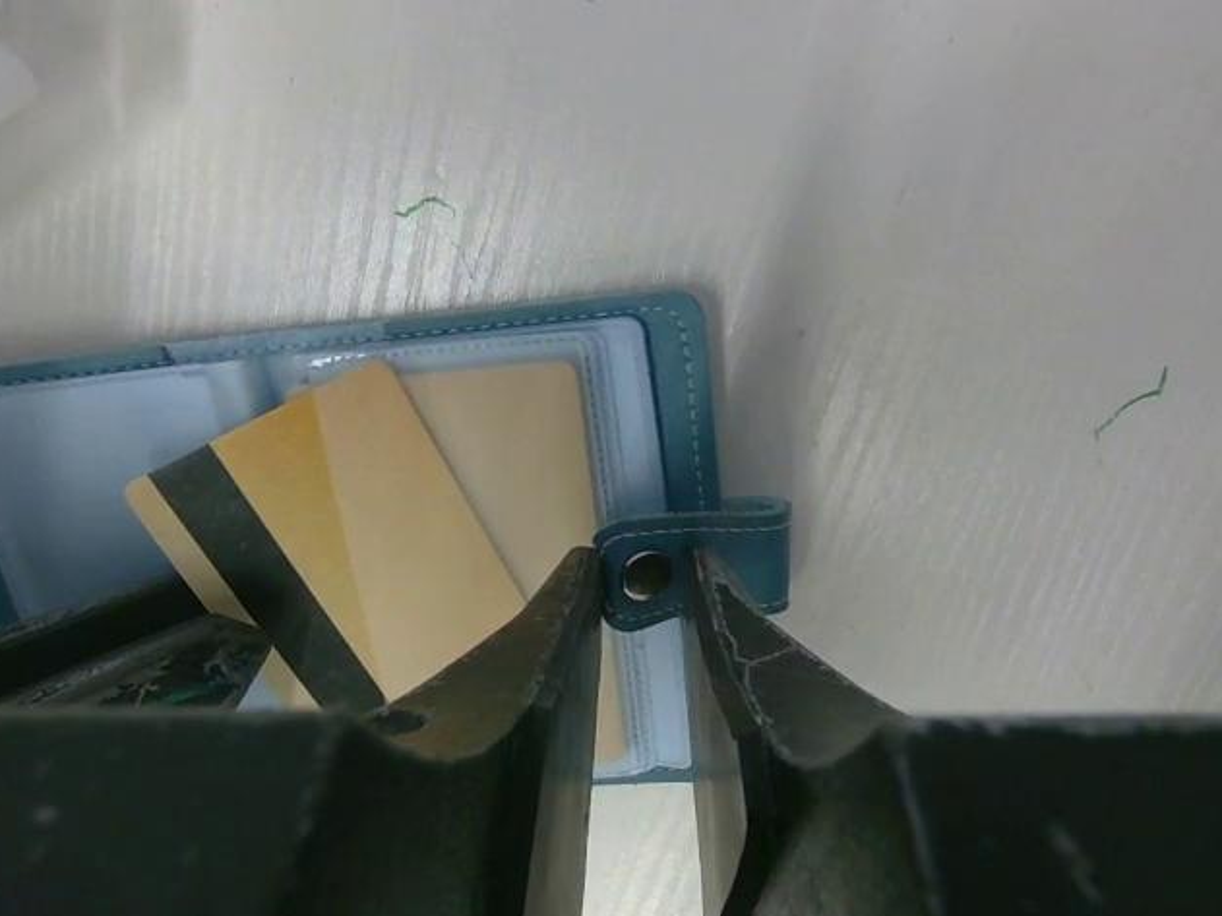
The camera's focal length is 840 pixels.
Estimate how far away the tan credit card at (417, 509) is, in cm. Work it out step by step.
Real size ≈ 7.7 cm
Opposite edges: (224, 611), (584, 422)
Size in the image = √((584 - 224)² + (611 - 422)²) = 407 px
Distance from the camera = focal length × real size / size in the image = 840 × 7.7 / 407 = 15.9 cm
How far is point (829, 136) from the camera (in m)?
0.145
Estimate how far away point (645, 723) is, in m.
0.177
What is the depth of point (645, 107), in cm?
14.6
